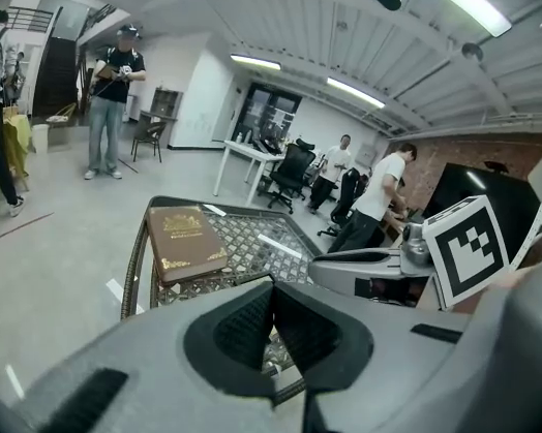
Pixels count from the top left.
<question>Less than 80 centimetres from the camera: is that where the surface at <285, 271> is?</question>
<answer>yes</answer>
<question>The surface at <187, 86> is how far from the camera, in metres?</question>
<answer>Roughly 2.427 metres.</answer>
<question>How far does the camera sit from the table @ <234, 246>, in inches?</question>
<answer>Roughly 18.7 inches.</answer>
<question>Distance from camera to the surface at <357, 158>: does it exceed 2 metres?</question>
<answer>yes</answer>
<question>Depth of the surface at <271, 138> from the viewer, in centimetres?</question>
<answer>That's 280.2 centimetres.</answer>
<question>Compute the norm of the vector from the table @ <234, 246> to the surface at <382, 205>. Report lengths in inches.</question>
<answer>Somewhere around 54.8 inches.</answer>
